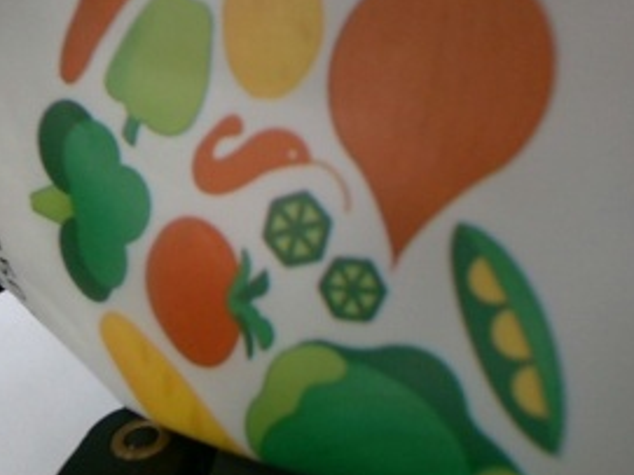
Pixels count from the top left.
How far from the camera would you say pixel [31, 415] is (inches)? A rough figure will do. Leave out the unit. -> 9
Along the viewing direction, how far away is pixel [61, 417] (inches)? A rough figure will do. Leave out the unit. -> 9
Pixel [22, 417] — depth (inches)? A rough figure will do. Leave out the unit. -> 9
